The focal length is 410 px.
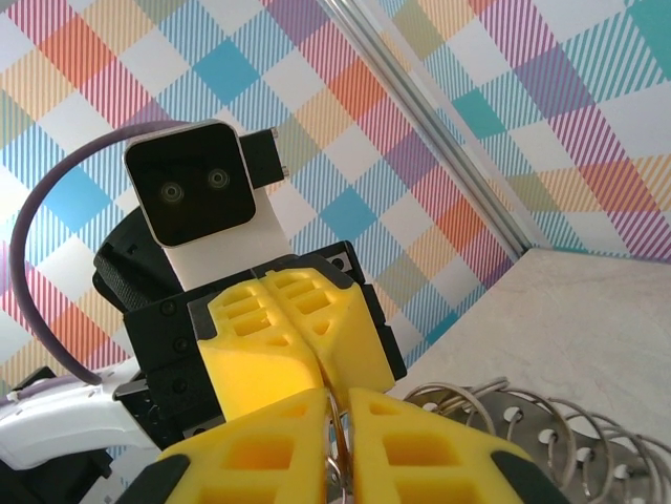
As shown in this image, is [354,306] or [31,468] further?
[31,468]

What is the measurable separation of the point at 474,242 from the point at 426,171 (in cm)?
18.7

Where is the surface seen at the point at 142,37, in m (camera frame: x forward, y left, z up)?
(0.712, 0.329, 0.377)

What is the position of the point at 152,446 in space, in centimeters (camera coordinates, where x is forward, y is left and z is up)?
(29.3, 12.7, -13.8)

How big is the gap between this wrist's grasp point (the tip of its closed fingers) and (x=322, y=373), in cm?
0.9

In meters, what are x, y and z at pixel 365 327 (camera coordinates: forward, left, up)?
(0.118, -0.010, -0.021)

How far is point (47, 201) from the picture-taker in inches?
27.77

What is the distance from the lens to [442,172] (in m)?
0.856

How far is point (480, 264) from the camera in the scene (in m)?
0.897

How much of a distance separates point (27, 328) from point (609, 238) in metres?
0.997

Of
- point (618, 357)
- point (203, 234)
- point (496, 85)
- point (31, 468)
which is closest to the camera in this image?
point (203, 234)

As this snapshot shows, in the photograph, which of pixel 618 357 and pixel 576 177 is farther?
pixel 576 177

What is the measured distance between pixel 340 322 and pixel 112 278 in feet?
0.575

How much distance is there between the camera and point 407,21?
2.233 ft

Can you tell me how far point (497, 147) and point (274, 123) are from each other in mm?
410

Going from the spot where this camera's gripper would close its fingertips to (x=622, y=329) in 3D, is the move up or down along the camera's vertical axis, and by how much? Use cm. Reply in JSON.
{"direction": "down", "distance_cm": 6.5}

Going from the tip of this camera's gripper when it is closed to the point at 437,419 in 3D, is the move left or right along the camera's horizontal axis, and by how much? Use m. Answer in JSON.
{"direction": "right", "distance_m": 0.018}

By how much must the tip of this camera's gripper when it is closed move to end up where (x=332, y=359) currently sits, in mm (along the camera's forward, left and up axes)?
(4, 1, 10)

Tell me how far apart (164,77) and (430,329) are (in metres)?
0.714

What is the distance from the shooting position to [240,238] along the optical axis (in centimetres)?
18.8

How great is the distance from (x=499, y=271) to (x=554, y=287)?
0.693ft

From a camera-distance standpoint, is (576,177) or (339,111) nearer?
(576,177)

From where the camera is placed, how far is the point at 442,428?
70 mm

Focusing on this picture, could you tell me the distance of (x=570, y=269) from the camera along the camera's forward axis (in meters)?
0.706

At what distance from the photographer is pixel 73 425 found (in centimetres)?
31.2

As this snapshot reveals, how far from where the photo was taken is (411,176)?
84.2cm

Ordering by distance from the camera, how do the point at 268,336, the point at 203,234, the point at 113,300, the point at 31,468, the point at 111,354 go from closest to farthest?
the point at 268,336 → the point at 203,234 → the point at 113,300 → the point at 31,468 → the point at 111,354
